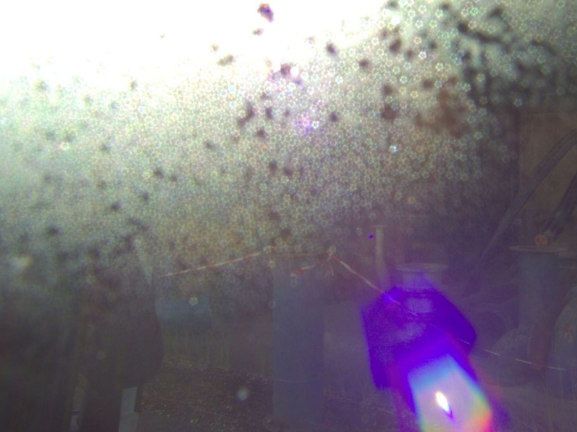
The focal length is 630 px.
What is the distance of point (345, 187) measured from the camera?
60.5ft

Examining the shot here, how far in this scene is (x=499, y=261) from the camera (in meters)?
12.4

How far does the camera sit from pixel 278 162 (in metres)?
16.5

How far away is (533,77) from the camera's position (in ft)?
52.4

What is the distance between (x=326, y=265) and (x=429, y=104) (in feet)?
41.8

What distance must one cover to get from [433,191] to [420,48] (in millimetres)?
3300

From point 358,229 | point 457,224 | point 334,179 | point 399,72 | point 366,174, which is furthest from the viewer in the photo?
point 366,174

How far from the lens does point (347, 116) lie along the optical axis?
21.5 meters

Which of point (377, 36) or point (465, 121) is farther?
point (465, 121)

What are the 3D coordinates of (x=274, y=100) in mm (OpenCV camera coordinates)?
(-427, -3864, 21826)

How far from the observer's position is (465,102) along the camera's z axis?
18725 millimetres

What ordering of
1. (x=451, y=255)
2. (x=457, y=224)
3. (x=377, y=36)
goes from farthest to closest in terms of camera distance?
(x=377, y=36) > (x=457, y=224) > (x=451, y=255)

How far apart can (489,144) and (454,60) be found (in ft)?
13.1

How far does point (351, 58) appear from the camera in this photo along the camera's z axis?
15873 millimetres

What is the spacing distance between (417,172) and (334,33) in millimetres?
7066

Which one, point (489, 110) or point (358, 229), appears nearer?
point (358, 229)

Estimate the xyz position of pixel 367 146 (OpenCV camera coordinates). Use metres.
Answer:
(2.72, -2.25, 20.99)

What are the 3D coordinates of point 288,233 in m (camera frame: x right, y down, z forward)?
(0.03, 0.22, 8.21)

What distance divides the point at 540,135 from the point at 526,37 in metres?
3.02

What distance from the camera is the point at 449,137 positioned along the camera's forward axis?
1914 cm

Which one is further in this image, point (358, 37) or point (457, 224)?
point (358, 37)

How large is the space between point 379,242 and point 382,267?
1565 mm

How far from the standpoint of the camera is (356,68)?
16895mm
